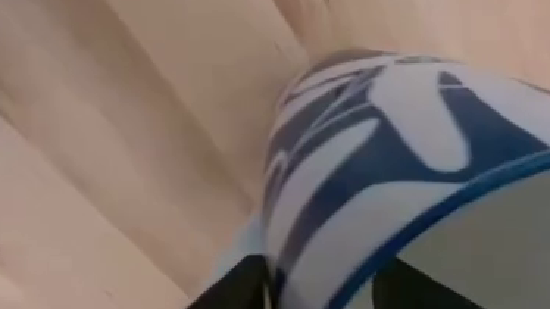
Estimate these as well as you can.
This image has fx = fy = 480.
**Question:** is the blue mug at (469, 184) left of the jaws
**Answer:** no

